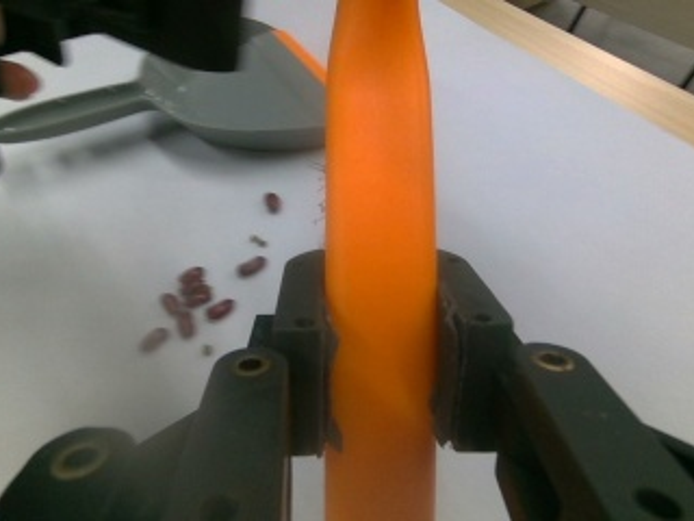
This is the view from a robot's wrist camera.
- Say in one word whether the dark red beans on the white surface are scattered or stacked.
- Scattered
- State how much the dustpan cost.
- Can't tell its price from the photo.
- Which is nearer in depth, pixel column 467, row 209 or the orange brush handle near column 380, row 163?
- the orange brush handle near column 380, row 163
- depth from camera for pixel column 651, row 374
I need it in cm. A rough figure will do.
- 24 centimetres
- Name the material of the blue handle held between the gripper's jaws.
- The handle is orange, not blue; it looks like plastic.
